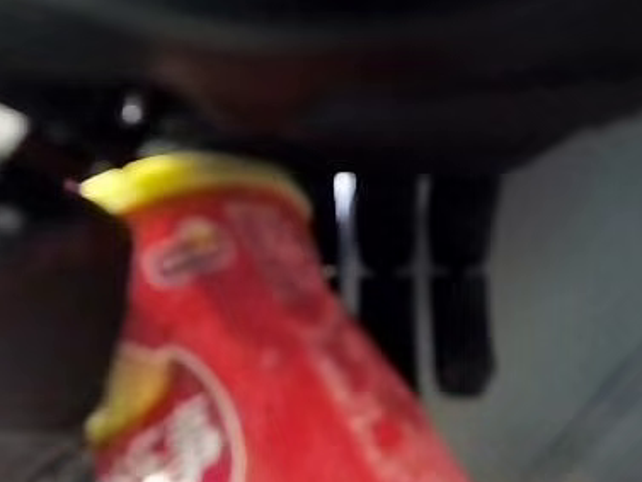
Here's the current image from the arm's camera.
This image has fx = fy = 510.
The depth at the spot at (252,229) is 84 mm.
Relative to the camera, the spot at (213,314) sits at a depth of 76 mm.
The range from the camera to the spot at (247,244) is 82 mm.
The spot at (252,229) and the spot at (247,244) are 3 mm apart.
